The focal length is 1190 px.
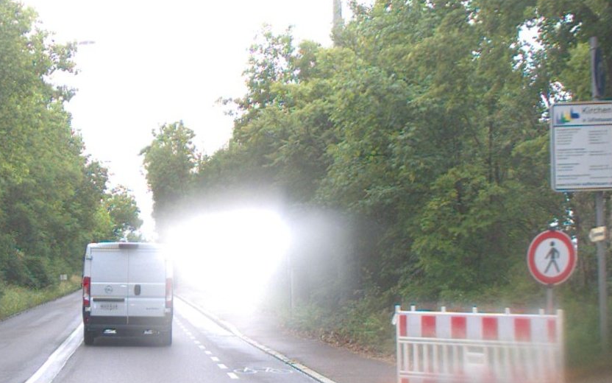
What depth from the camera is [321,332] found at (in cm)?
2832

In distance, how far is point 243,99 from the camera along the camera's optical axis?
41.1 meters

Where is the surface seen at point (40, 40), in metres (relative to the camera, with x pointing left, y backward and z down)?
(8.59, -38.06, -4.66)

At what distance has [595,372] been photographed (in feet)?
46.1

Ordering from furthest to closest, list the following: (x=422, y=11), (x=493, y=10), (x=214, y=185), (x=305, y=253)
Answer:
(x=214, y=185)
(x=305, y=253)
(x=422, y=11)
(x=493, y=10)

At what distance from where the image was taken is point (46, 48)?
1484 inches

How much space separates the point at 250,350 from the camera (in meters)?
23.8

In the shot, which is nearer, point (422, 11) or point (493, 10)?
point (493, 10)

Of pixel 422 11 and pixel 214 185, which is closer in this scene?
pixel 422 11

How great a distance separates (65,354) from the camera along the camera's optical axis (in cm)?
2208

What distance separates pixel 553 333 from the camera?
13.7m

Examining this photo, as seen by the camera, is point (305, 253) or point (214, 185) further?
point (214, 185)

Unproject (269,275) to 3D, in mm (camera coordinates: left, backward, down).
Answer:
(1519, -49751, 3347)

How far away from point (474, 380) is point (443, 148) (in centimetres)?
940

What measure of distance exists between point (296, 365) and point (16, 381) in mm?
4855

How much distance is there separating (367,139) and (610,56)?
1009 centimetres

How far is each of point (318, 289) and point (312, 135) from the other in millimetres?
4596

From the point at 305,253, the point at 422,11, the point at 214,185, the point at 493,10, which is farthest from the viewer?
the point at 214,185

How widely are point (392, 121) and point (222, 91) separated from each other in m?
17.1

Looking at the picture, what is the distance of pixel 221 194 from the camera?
59.4m

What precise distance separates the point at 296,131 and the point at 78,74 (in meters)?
11.9

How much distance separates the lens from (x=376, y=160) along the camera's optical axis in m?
27.2

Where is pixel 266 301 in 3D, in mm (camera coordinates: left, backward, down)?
(1363, -41428, 3647)
